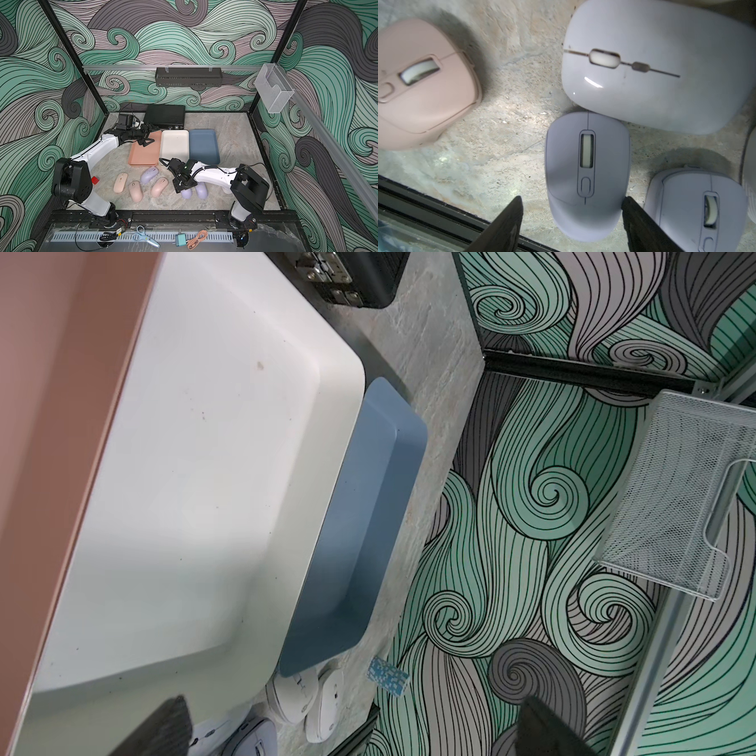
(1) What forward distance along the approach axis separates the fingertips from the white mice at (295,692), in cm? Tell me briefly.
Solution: 21.4 centimeters or so.
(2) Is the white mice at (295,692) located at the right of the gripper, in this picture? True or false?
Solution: False
